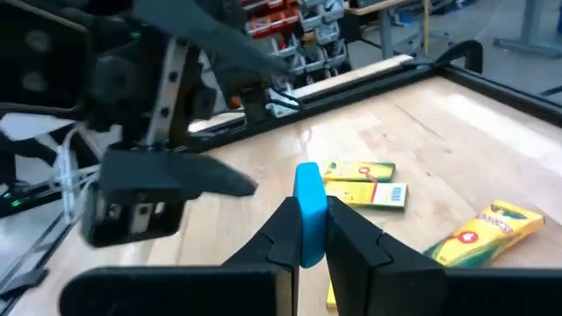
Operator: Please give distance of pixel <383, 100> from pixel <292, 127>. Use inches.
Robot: 7.0 in
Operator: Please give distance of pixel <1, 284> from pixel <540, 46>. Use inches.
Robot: 128.5 in
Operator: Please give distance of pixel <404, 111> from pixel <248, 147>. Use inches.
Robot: 11.1 in
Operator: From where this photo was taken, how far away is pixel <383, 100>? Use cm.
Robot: 53.7 cm
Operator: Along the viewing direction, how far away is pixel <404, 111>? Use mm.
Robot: 480 mm
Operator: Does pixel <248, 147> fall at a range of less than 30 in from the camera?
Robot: Yep
